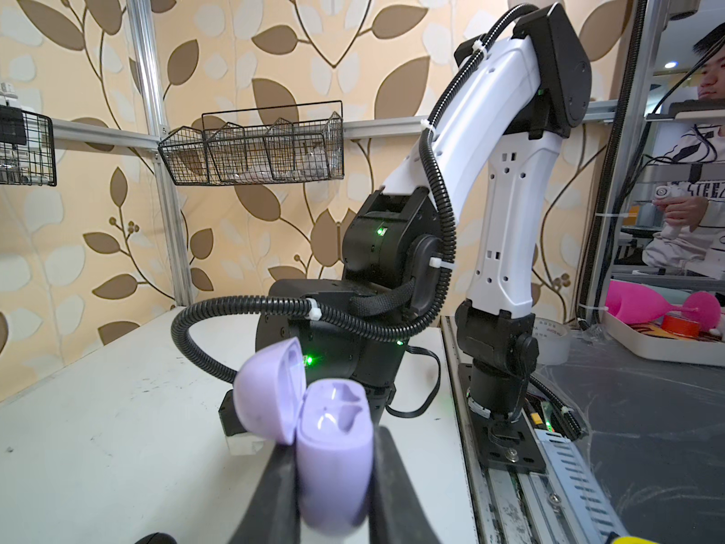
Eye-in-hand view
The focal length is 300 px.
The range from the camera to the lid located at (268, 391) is 8cm.
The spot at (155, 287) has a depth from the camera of 77cm.
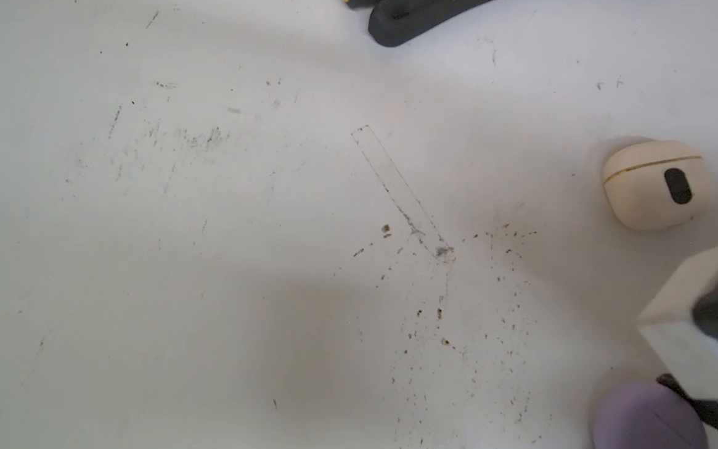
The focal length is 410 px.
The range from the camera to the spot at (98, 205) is 22cm.
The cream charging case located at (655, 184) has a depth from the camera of 22cm.
